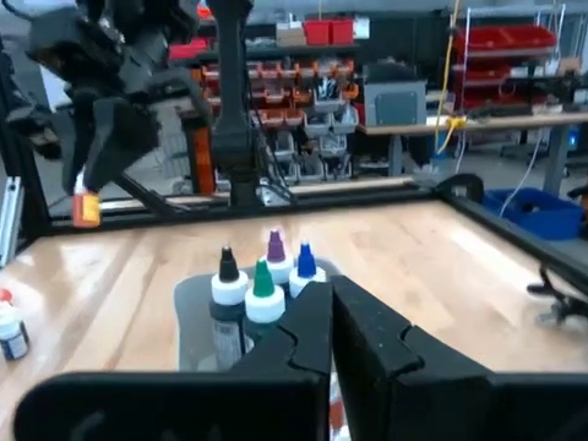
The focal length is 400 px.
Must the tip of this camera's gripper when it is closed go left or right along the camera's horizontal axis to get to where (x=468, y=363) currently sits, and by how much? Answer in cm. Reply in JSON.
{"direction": "right", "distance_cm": 1.7}

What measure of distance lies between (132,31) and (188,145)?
7.357 ft

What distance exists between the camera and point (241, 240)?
0.62 meters

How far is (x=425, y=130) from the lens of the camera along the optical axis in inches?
88.18

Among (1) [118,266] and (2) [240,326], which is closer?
(2) [240,326]

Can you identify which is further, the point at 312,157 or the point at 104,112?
the point at 312,157

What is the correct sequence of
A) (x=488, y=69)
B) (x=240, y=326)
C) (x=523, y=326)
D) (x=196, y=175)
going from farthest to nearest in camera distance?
(x=488, y=69)
(x=196, y=175)
(x=523, y=326)
(x=240, y=326)

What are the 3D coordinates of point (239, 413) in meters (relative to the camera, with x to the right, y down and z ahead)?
(-0.005, 0.017, 0.034)

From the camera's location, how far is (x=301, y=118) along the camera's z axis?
219.0 centimetres

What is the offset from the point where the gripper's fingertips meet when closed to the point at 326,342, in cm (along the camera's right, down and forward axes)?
(-0.4, 0.2, -4.2)

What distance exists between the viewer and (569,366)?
32.7 centimetres

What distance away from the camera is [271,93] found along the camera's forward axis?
2188 mm

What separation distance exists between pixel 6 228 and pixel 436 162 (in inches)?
128.79

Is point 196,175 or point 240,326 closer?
point 240,326

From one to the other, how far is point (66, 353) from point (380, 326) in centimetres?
39.8

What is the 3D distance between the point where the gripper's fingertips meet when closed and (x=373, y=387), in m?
0.04

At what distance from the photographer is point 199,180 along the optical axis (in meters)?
2.56

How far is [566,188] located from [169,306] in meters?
3.27

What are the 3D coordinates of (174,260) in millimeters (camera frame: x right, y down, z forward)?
(-170, 57, 562)

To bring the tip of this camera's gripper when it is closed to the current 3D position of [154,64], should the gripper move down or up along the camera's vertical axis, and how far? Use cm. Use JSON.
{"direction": "up", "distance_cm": 17.1}

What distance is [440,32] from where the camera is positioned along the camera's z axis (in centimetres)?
433.2

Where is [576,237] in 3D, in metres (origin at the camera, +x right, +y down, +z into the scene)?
(1.743, 0.102, 2.439)

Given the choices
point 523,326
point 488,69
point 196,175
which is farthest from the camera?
point 488,69

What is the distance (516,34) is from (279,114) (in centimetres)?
265.9

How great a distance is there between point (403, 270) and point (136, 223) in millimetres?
457

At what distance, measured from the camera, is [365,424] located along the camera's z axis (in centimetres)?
7.2

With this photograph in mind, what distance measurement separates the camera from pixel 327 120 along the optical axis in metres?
2.21
